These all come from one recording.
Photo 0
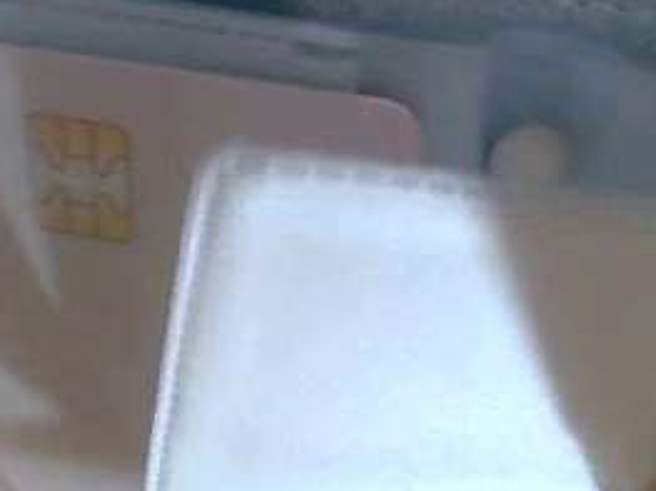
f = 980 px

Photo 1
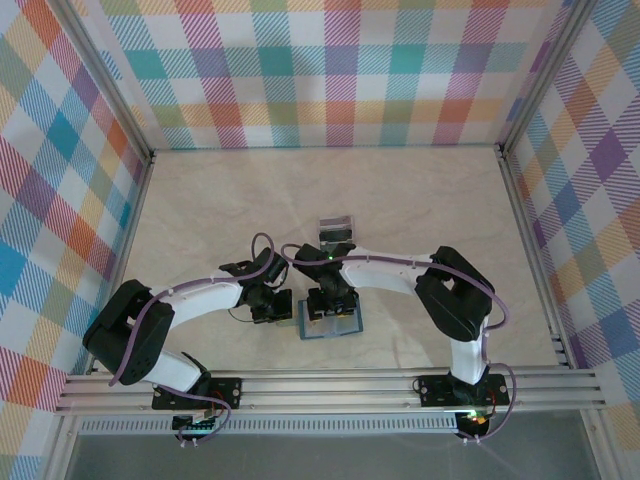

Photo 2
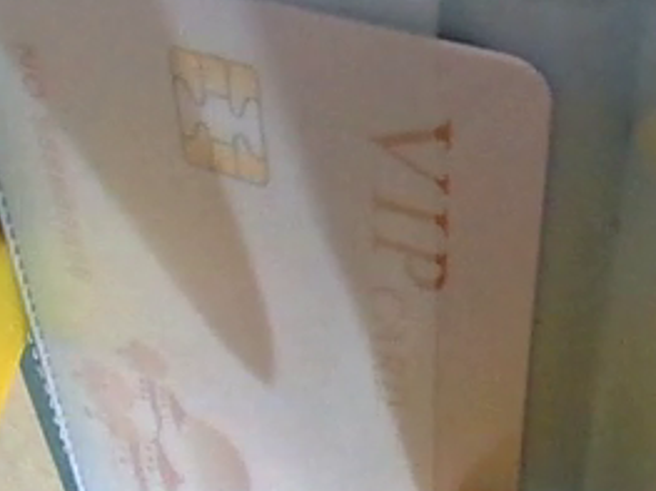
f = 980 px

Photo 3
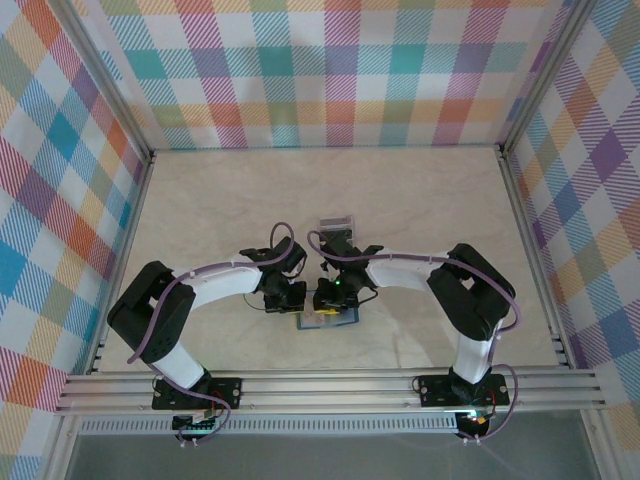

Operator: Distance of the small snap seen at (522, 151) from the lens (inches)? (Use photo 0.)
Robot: The depth is 3.1 inches.
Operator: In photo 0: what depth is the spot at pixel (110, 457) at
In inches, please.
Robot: 4.4 inches or so.
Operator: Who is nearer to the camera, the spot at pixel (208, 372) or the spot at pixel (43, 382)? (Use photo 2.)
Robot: The spot at pixel (208, 372) is closest.
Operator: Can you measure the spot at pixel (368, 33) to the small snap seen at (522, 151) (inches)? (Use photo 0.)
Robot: Roughly 0.6 inches.
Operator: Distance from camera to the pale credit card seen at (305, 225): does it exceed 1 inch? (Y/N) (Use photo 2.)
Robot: Y
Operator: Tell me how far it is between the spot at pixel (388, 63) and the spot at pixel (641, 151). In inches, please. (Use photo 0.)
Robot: Roughly 0.9 inches in a straight line.
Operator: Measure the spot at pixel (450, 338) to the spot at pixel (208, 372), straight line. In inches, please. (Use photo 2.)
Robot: About 1.2 inches.
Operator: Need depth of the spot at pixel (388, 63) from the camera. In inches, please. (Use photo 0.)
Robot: It's 3.1 inches away.
